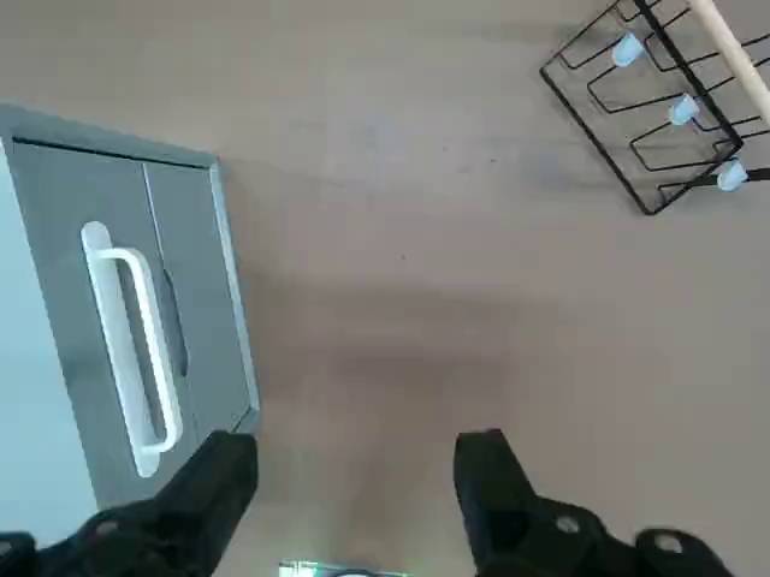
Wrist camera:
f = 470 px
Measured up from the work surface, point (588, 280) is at 0 cm.
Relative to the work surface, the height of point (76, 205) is 27 cm.
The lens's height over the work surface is 60 cm.
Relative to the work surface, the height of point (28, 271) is 33 cm.
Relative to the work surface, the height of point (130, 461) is 28 cm.
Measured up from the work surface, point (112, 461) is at 30 cm.
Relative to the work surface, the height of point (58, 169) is 28 cm.
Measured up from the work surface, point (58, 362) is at 32 cm.
